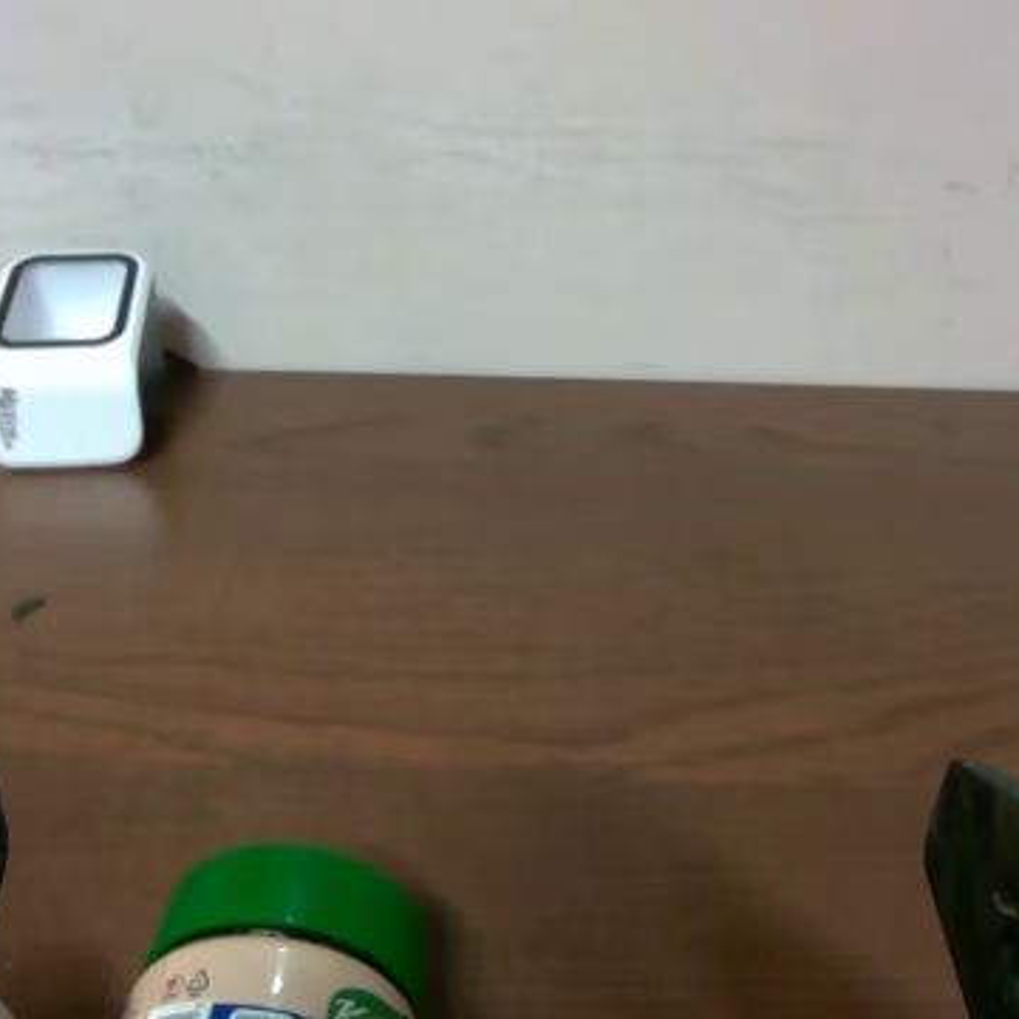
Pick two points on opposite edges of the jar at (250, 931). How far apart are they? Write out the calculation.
Real size ≈ 5.9 cm
Edges: (159, 931), (420, 931)
Size in pixels = 420 - 159 = 261 px
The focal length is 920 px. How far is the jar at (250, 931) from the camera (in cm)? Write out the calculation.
Depth = focal length · real size / size in pixels = 920 · 5.9 / 261 = 20.8 cm
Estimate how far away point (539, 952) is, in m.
0.263
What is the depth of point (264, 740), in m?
0.333
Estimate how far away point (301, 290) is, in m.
0.595
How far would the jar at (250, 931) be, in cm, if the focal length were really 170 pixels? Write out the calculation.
Depth = focal length · real size / size in pixels = 170 · 5.9 / 261 = 3.8 cm
